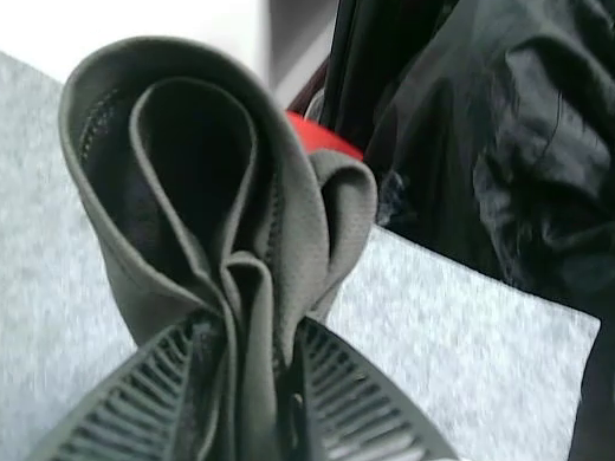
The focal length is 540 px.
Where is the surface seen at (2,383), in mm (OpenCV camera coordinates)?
(-191, 96, 338)

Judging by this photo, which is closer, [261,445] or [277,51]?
[261,445]

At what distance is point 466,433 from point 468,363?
0.04 m

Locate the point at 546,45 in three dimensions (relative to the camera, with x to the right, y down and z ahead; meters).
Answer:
(0.230, -0.178, 0.520)

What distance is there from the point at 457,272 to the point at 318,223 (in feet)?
1.00

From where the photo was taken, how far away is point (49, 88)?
1.506 ft

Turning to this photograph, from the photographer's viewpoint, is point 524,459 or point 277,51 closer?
point 524,459

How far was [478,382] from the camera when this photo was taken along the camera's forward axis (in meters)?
0.36

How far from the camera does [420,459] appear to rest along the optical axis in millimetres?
83

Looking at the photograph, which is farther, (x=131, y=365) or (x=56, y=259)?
(x=56, y=259)

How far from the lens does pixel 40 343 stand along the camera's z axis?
0.35 meters

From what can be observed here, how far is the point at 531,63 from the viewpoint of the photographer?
0.53 meters

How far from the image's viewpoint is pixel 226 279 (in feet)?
0.38

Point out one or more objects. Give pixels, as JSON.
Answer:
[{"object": "dark shirt", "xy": [176, 186]}]

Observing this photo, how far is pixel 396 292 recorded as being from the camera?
0.39 metres

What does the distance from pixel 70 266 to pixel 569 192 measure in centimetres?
44.5

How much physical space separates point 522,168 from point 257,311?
0.48 meters

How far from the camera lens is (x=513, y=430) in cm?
34.9
